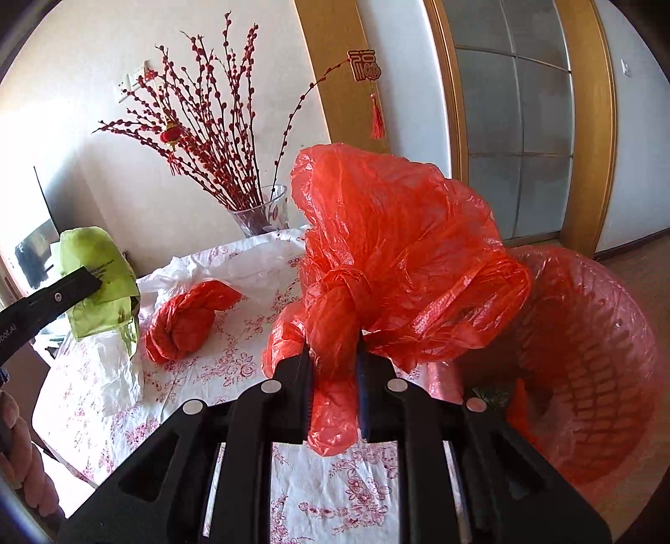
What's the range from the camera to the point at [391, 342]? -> roughly 10.7 cm
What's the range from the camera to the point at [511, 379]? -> roughly 32.3 cm
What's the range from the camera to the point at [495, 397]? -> roughly 31.4 cm
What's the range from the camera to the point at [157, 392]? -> roughly 21.1 cm
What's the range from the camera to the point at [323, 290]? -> roughly 11.2 cm
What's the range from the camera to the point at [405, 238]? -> roughly 12.3 cm
